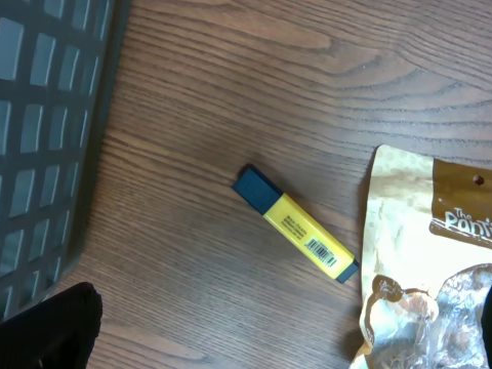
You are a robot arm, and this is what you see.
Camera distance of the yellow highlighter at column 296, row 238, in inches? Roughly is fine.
10 in.

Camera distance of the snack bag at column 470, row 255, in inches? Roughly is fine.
9 in.

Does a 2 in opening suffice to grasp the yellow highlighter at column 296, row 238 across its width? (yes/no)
Yes.

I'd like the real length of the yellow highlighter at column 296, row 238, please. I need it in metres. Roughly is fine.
0.12 m.

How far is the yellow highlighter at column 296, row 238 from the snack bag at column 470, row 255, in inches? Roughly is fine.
5 in.

